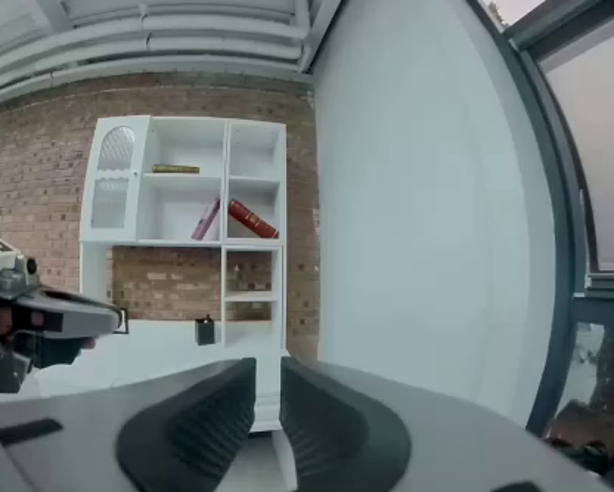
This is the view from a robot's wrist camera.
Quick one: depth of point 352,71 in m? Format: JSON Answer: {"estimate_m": 1.0}
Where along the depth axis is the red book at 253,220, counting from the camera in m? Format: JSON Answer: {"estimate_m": 1.0}
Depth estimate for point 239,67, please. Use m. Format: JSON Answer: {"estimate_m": 1.3}
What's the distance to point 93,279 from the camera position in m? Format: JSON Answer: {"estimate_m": 0.8}
